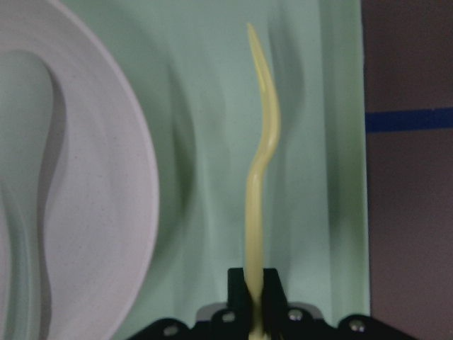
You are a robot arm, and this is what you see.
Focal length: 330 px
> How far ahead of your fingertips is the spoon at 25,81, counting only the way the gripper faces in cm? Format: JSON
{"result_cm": 0.9}
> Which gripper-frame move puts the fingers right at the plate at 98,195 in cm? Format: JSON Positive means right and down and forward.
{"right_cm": -7.9, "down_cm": -4.4, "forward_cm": 1.2}
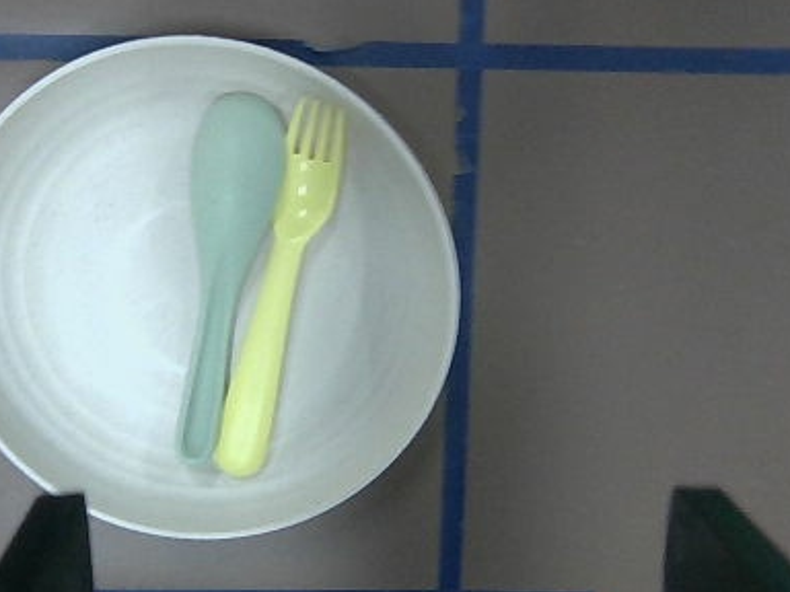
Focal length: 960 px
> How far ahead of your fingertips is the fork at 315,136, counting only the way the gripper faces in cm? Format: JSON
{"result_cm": 22.6}
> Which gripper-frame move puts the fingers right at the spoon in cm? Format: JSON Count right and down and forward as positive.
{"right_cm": -4.4, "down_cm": -3.9, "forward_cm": 23.0}
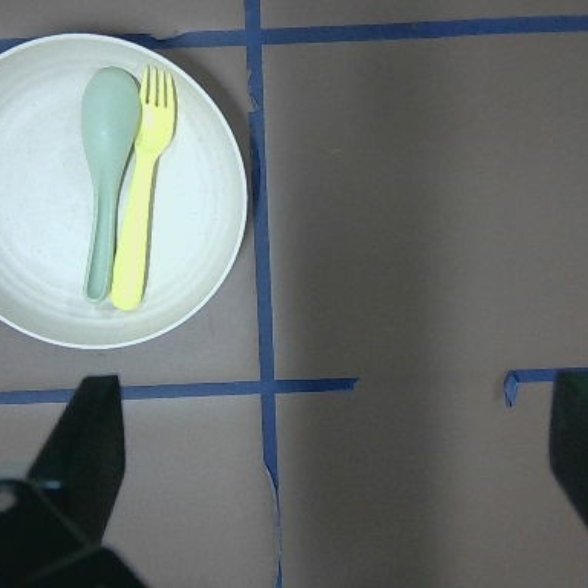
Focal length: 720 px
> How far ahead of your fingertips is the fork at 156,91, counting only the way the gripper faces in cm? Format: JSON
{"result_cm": 29.6}
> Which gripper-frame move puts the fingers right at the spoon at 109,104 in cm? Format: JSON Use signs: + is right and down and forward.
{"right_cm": -12.5, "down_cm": -4.8, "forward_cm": 29.5}
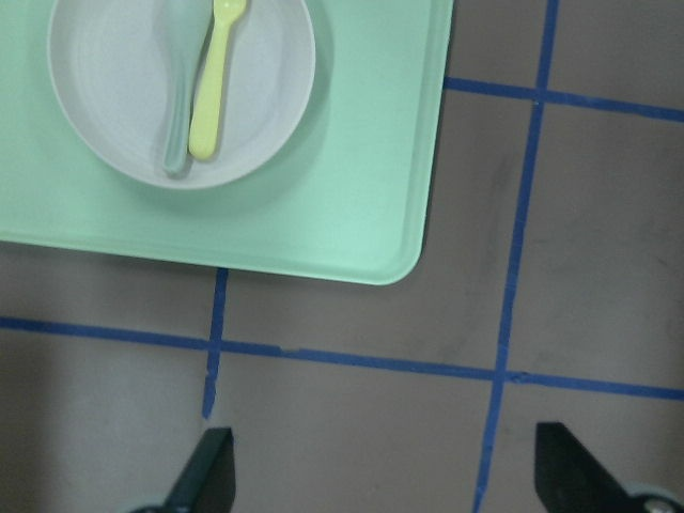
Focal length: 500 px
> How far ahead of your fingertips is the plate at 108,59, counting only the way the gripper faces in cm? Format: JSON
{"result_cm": 25.1}
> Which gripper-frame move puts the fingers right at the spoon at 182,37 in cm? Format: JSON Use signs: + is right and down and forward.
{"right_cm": -14.3, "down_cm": -20.7, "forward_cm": 25.4}
